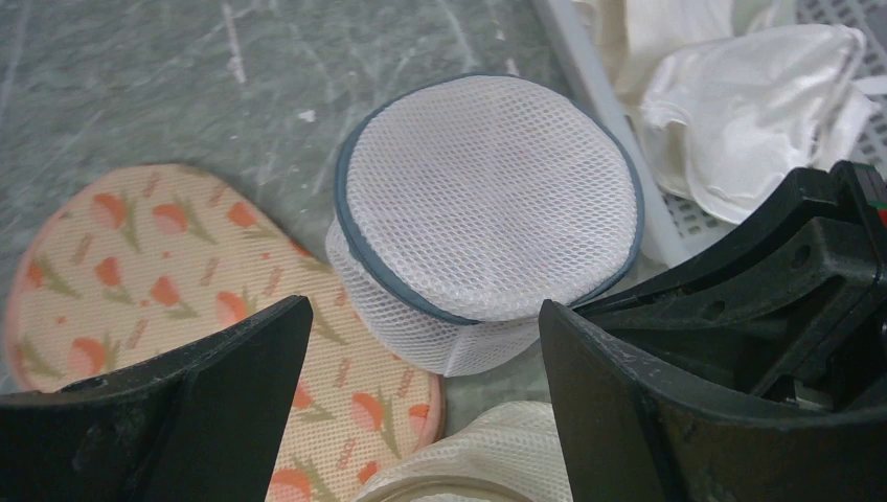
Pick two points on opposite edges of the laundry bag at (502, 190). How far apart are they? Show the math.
Physical size ≈ 16.3 cm
Edges: (352, 301), (595, 123)
Size in pixels = √((595 − 352)² + (301 − 123)²) = 301 px
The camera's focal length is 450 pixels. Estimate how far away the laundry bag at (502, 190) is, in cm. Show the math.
Depth = focal length × physical size ÷ size in pixels = 450 × 16.3 ÷ 301 = 24.4 cm
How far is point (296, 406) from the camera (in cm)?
31.3
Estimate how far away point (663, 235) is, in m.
0.26
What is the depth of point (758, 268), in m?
0.15
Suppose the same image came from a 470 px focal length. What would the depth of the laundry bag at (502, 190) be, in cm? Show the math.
Depth = focal length × physical size ÷ size in pixels = 470 × 16.3 ÷ 301 = 25.5 cm
